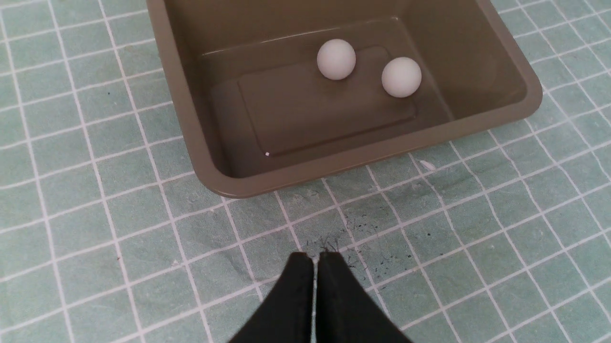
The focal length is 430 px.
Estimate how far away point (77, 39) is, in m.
0.439
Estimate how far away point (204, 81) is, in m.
0.431
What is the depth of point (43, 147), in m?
0.387
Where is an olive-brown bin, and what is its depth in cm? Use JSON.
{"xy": [181, 119], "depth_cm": 31.7}
